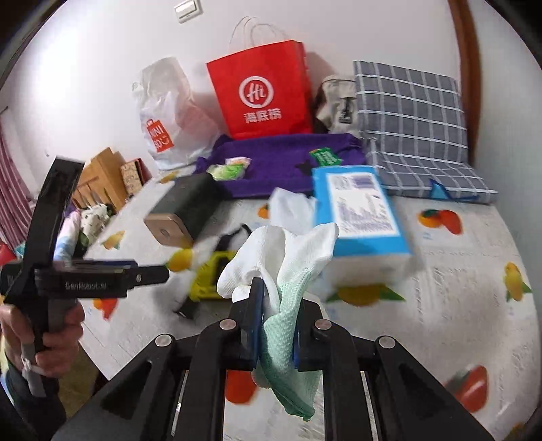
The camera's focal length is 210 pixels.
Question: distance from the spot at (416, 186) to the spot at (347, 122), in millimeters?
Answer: 234 mm

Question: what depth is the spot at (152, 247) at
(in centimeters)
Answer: 32.4 cm

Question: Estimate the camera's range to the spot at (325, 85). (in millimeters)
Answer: 395 mm

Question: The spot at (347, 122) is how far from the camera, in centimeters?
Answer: 41.0 cm

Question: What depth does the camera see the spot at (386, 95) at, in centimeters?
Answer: 30.8 cm

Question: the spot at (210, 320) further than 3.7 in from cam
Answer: yes

